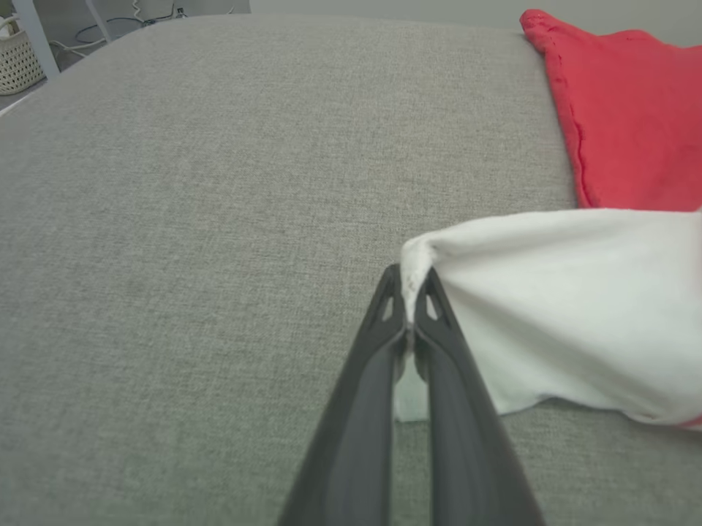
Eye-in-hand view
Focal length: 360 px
**Is the camera closer to point (x=654, y=245) than to point (x=150, y=440)?**
Yes

**Is the camera closer to point (x=227, y=364) than to point (x=695, y=334)?**
No

**Is the camera closer to point (x=117, y=324) than to point (x=248, y=39)?**
Yes

**Along the viewing direction, how far away is point (x=287, y=155)? I need it in cm. Number only.**
19.7

**What's the length of the vector from point (x=227, y=364) to point (x=654, y=245)? I need it in cm. Number only.**
15.3

**how far point (x=695, y=334) from point (x=287, y=155)
I need it in cm. Number only.**
18.9

